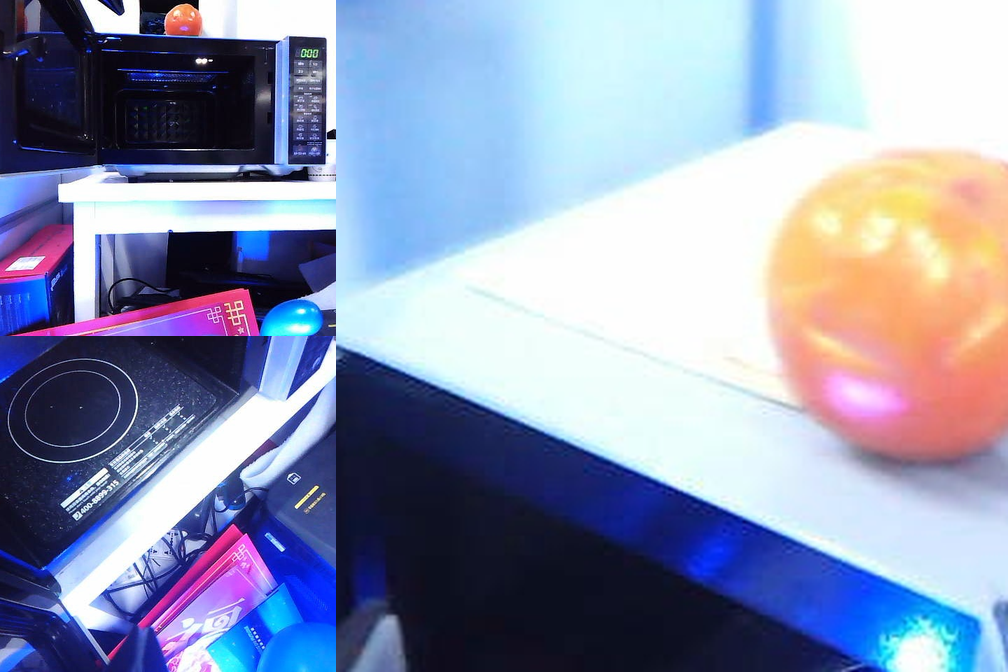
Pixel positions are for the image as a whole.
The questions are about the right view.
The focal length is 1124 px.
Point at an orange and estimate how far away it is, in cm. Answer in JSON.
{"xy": [924, 303], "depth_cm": 24.8}
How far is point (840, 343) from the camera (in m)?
0.257
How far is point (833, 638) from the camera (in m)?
0.254
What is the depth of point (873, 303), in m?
0.252
